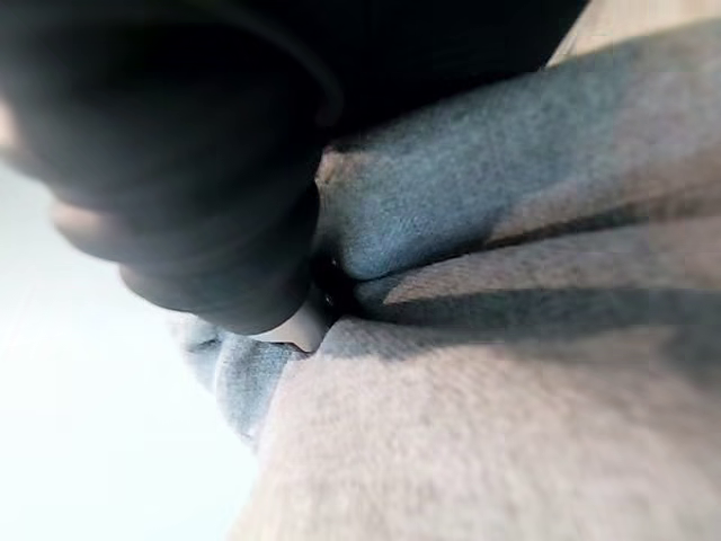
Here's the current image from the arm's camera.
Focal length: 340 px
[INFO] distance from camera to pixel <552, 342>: 0.06 meters
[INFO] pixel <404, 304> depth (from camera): 0.08 meters
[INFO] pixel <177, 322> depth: 0.13 meters
